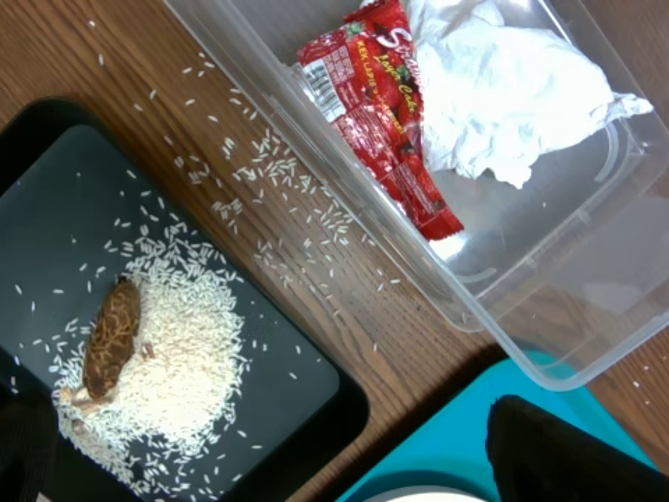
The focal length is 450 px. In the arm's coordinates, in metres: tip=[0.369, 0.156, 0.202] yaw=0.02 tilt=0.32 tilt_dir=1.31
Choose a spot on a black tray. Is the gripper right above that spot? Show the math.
Black tray: at (14, 225)
Going straight down, the gripper lands at: (243, 257)
Offset right in the image ≈ -0.145 m
Offset up in the image ≈ 0.020 m
Image right, in the arm's axes = (cos(yaw), sin(yaw)) = (cos(0.02), sin(0.02)) = (1.000, 0.020)
Image up, in the arm's axes = (-sin(yaw), cos(yaw)) = (-0.020, 1.000)
Move = offset right × image right + offset up × image up = -0.145 × (1.000, 0.020) + 0.020 × (-0.020, 1.000) = (-0.145, 0.017) m
Target = tip + move = (0.369, 0.156) + (-0.145, 0.017) = (0.224, 0.173) m
Distance to move = √((-0.145)² + 0.017²) = 0.146 m
Lined up (within 0.02 m)? 0.146 ≥ 0.02, so no
